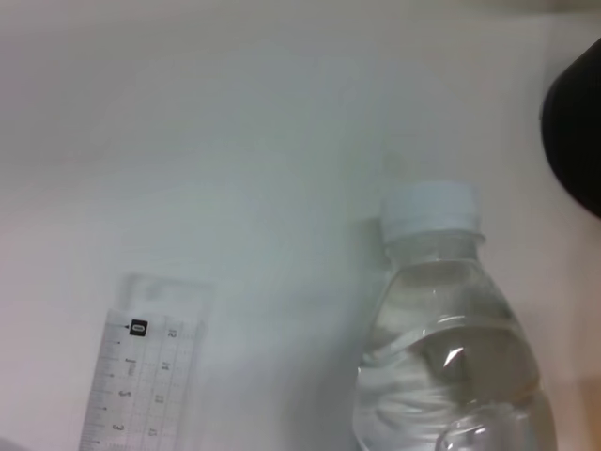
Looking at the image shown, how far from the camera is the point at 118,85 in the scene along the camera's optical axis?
221 millimetres

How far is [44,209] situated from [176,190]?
4.6 centimetres

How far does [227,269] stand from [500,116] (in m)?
0.129

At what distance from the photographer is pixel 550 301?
22.1 cm

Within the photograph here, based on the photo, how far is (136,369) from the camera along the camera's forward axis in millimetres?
197

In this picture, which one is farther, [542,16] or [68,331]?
[542,16]

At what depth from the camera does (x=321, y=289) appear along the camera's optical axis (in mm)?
211

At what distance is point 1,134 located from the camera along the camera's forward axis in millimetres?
211

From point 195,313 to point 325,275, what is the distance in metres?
0.049

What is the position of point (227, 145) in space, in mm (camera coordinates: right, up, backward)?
(-31, 32, -220)

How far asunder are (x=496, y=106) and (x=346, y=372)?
0.126 m

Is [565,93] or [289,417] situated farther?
[565,93]

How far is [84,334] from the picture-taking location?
19.8cm

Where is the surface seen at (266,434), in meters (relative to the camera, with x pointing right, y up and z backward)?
(-0.014, -0.071, -0.197)

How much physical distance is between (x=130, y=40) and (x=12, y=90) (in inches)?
1.88

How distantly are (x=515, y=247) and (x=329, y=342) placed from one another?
0.083 m

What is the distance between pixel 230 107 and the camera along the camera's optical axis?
0.224 meters

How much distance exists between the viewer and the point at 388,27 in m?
0.241

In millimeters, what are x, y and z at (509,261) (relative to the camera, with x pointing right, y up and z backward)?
(79, -14, -222)

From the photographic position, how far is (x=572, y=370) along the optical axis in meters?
0.215

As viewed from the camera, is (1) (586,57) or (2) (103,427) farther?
(1) (586,57)
